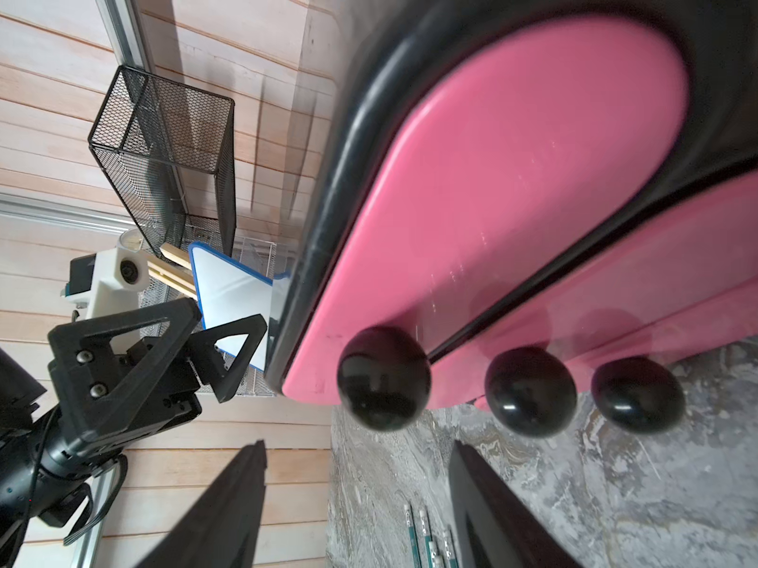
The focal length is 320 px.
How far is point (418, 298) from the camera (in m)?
0.09
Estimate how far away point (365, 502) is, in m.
0.49
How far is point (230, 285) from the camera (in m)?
0.41
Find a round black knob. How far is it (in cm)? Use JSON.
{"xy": [383, 371], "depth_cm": 9.0}
